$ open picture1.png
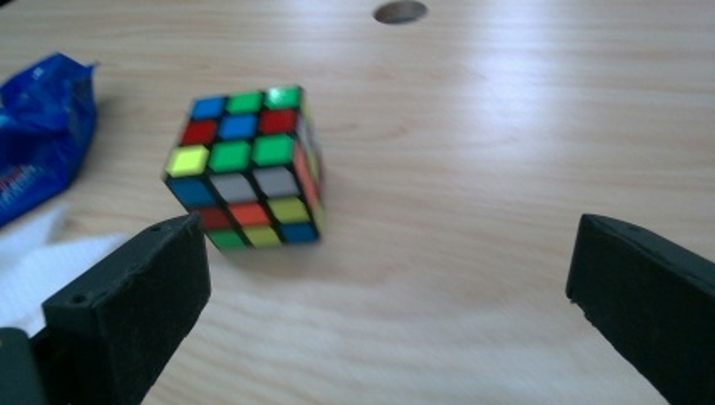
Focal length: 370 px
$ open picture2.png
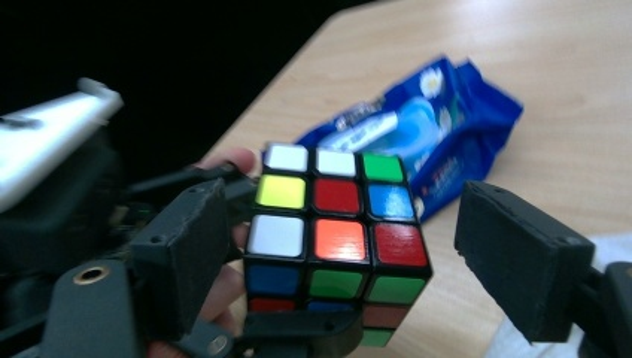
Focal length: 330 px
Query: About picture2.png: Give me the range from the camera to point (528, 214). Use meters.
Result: 0.072
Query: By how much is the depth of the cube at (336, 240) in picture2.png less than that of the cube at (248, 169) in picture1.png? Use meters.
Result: 0.051
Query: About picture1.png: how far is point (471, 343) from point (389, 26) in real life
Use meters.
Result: 0.276
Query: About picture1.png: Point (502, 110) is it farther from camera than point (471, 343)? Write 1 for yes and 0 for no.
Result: 1
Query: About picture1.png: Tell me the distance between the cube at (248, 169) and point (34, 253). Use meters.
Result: 0.155
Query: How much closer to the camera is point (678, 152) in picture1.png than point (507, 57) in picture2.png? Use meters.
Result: 0.101
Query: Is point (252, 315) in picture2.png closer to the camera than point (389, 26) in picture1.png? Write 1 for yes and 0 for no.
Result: 1
